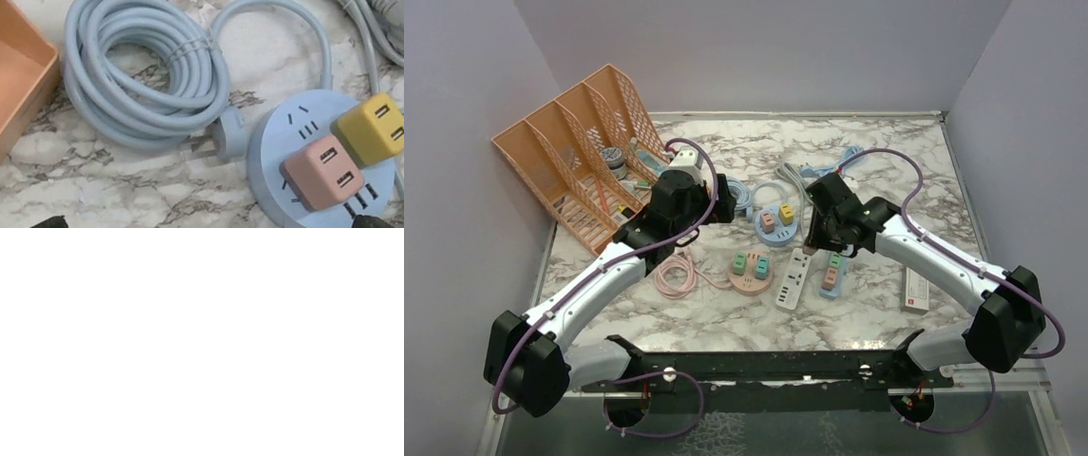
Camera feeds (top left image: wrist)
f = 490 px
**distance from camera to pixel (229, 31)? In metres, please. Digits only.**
0.389

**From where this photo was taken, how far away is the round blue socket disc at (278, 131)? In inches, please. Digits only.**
13.3

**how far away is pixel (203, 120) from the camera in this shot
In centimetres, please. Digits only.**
30.4

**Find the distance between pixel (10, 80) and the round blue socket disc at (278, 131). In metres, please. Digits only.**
0.183

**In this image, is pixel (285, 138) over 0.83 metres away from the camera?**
no

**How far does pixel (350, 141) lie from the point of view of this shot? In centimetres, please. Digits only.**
33.2

